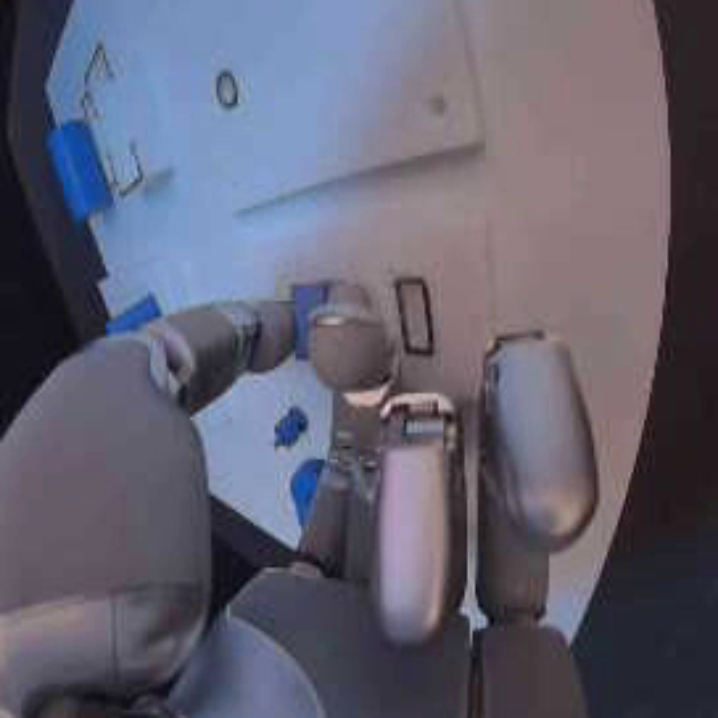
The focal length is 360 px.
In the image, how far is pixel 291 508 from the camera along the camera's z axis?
0.852 ft

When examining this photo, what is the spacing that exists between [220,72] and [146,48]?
0.062 m

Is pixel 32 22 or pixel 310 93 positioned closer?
pixel 310 93

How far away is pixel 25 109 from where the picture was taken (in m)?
0.275

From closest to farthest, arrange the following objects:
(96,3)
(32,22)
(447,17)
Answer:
(447,17), (96,3), (32,22)

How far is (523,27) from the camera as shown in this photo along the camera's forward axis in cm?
7.6

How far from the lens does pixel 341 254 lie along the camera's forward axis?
0.133 m

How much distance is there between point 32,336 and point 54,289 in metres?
0.077

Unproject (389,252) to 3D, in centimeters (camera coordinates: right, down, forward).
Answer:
(1.1, -2.9, 12.2)

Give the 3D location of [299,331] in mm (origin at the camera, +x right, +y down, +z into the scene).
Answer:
(-23, -9, 137)

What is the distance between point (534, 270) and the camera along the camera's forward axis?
0.103 m

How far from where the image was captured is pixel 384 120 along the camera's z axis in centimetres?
10.0

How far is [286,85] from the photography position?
10.9 centimetres

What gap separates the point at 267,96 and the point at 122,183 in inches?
4.55

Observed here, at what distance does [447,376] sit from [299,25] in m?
0.109

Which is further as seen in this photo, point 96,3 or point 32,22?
point 32,22

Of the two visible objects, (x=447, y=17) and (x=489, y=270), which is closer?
(x=447, y=17)

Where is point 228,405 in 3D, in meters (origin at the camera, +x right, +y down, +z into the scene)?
(-0.095, 0.027, 0.245)

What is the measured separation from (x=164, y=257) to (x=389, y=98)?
174mm

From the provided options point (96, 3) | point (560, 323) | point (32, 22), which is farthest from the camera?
point (32, 22)

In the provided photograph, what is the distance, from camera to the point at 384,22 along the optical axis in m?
0.086

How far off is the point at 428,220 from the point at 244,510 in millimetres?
295

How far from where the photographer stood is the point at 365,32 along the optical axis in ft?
0.295
